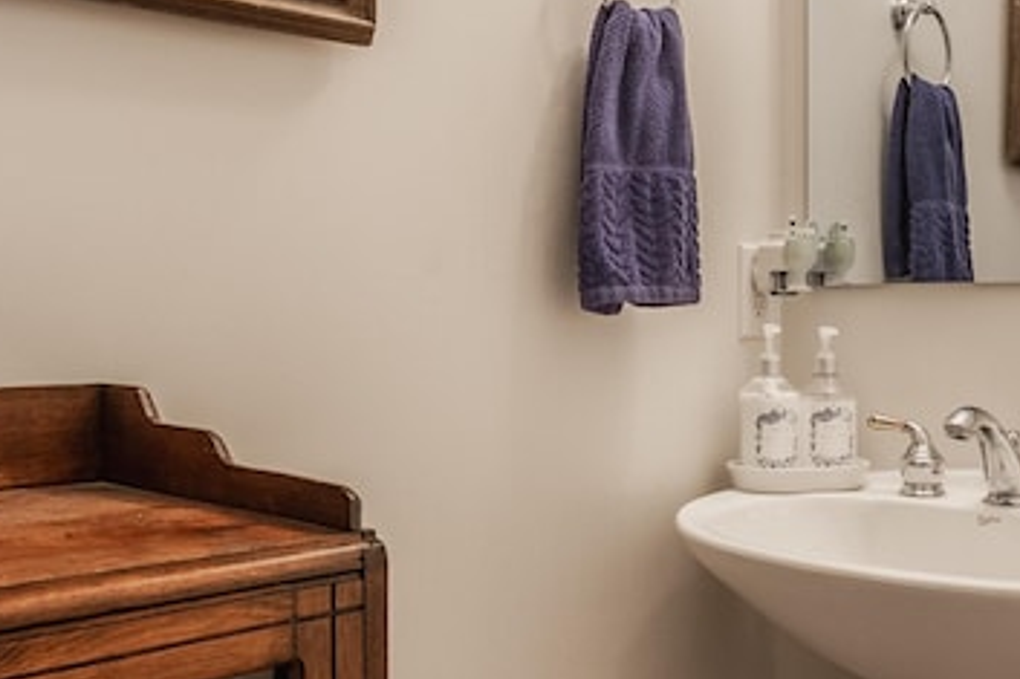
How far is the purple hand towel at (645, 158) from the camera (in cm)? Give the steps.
Edges: (620, 0), (618, 313)
Real size ~ 34.7 cm
Size in the image = sqrt((620 - 618)**2 + (313 - 0)**2) = 313 px
Focal length ~ 1340 px
Depth = focal length * real size / size in the image = 1340 * 34.7 / 313 = 148.6 cm
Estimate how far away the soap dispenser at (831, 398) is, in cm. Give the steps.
Edges: (828, 325), (833, 468)
Real size ~ 17.3 cm
Size in the image = sqrt((833 - 828)**2 + (468 - 325)**2) = 143 px
Depth = focal length * real size / size in the image = 1340 * 17.3 / 143 = 162.1 cm
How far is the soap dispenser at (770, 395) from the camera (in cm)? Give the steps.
Edges: (771, 321), (770, 470)
Real size ~ 18.1 cm
Size in the image = sqrt((771 - 770)**2 + (470 - 321)**2) = 149 px
Depth = focal length * real size / size in the image = 1340 * 18.1 / 149 = 162.8 cm
